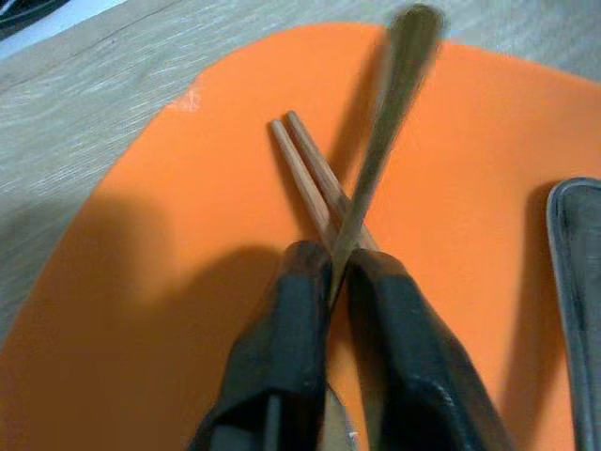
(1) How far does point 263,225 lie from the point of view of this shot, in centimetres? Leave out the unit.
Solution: 12.7
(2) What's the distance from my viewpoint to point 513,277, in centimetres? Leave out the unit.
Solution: 10.9
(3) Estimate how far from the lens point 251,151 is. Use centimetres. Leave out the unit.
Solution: 14.0
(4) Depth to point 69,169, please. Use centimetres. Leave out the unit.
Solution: 15.4
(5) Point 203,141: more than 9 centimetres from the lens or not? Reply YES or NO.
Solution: YES.
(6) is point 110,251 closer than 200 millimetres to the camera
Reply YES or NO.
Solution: YES.
